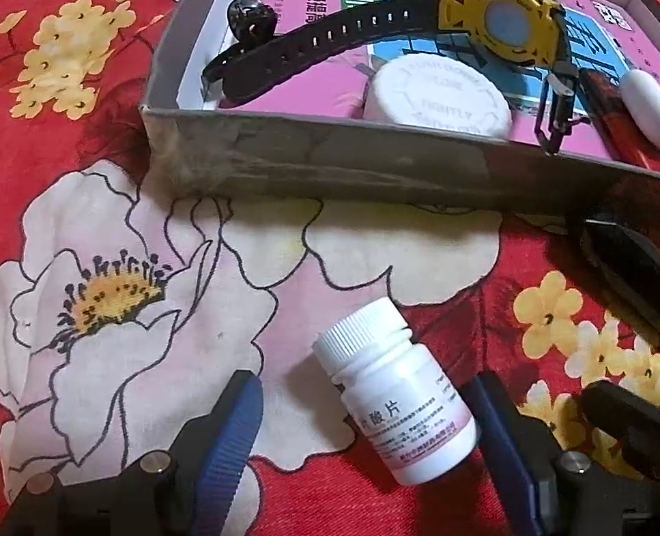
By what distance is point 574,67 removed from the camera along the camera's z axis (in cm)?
9.5

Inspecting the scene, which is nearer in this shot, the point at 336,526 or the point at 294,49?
the point at 336,526

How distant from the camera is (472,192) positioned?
5.04 inches

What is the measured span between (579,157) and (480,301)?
0.181ft

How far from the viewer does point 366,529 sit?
96 millimetres

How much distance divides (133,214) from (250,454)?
0.256 ft

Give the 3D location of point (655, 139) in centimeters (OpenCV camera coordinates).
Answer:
(14.2, -5.8, 13.8)

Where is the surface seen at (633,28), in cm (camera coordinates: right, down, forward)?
(22.7, -18.7, 21.8)

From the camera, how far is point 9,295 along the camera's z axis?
0.339 feet

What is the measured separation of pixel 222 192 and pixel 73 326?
62mm

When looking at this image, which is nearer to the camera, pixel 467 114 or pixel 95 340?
pixel 95 340

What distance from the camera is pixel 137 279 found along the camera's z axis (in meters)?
0.113

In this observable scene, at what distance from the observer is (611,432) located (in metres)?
0.105

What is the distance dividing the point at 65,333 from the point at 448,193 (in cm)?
12.3

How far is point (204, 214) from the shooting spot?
0.127 metres

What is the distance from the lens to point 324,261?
0.125m

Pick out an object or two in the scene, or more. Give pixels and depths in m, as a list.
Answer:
- white round lid (438, 101): 0.125 m
- black bead (254, 16): 0.131 m
- white pill bottle (400, 402): 0.092 m
- yellow-and-black watch (482, 20): 0.153 m
- box (373, 166): 0.117 m
